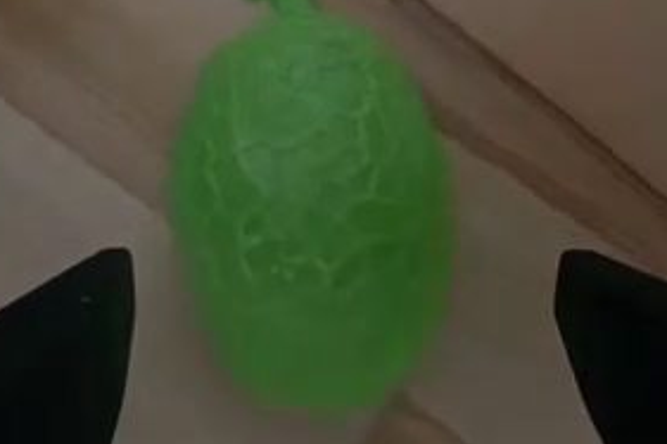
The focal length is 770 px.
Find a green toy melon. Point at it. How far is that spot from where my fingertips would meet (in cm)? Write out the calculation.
Where the fingertips would meet: at (346, 292), depth ≈ 11.0 cm
Green toy melon: at (309, 174), depth ≈ 11.2 cm
Forward = object depth - fingertip depth = 11.2 - 11.0 = 0.2 cm
Right of the fingertips ≈ -0.5 cm
Down from the fingertips ≈ -1.7 cm
Straight-line distance = √(forward² + right² + down²) = √(0.2² + (-0.5)² + (-1.7)²) = 1.8 cm
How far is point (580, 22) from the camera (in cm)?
14.0
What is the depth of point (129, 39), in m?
0.142
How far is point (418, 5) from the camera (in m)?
0.141
